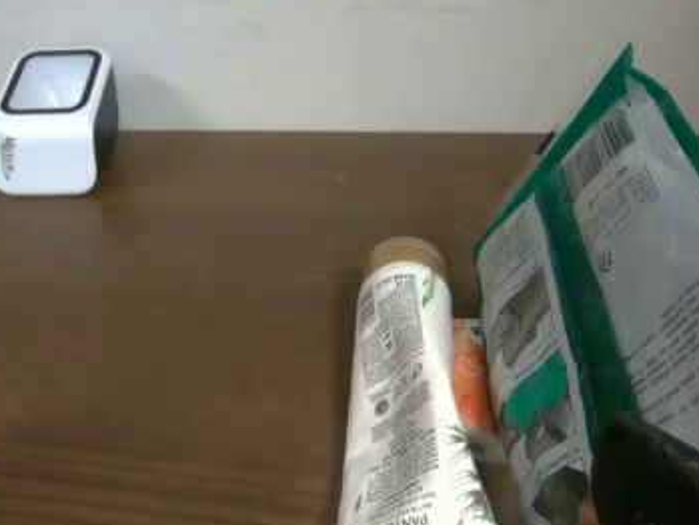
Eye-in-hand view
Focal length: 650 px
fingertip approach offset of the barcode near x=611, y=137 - 188 millimeters
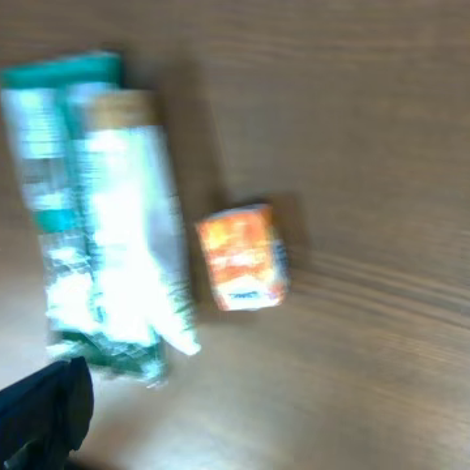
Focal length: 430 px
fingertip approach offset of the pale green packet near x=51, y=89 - 336 millimeters
